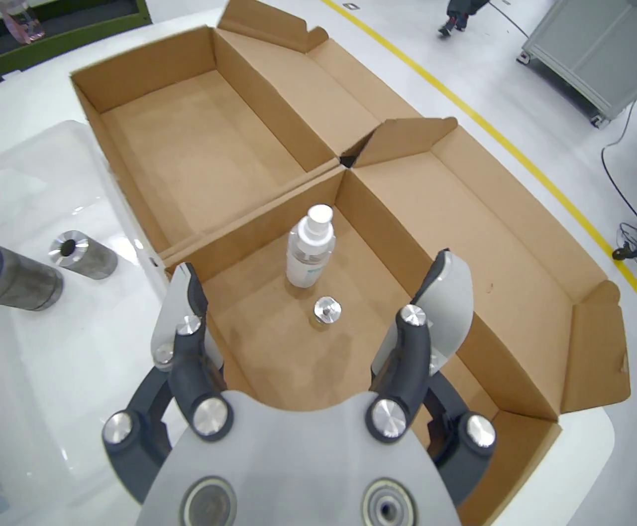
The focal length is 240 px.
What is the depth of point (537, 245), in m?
0.32
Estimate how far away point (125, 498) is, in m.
0.19
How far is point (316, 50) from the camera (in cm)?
45.7
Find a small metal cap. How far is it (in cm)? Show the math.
Pixel: (326, 312)
Edge pixels: (313, 310), (341, 310)
Apparent size = 341 - 313 = 28 px
Real size ≈ 3.0 cm
Distance from the camera = focal length × real size / apparent size = 240 × 3.0 / 28 = 25.7 cm
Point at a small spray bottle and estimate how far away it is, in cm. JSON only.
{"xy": [310, 251], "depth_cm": 18.0}
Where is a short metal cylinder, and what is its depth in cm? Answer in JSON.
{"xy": [81, 253], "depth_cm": 22.0}
